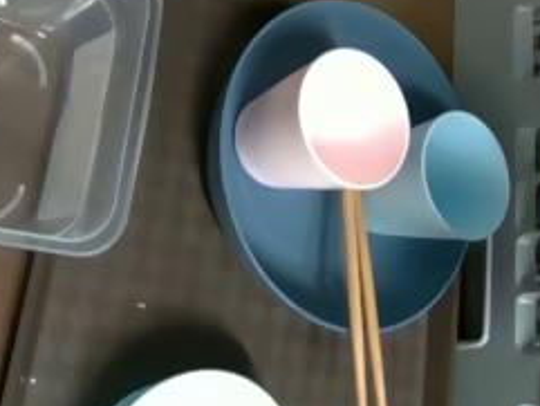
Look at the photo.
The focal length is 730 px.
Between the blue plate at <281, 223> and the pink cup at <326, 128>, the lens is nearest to the pink cup.
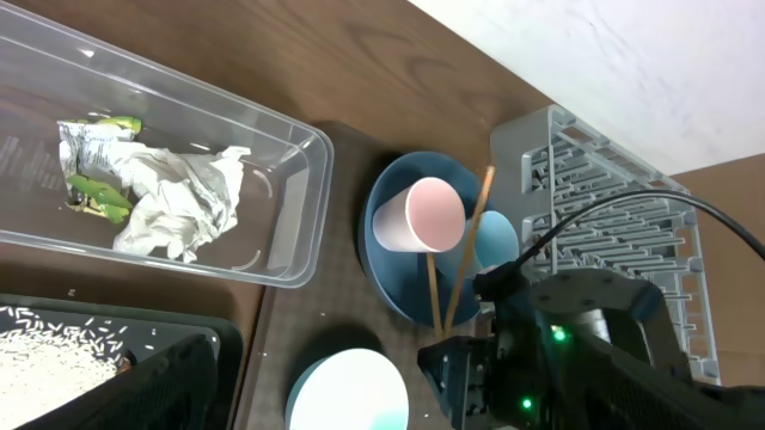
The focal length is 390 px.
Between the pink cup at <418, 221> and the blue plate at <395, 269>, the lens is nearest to the pink cup.
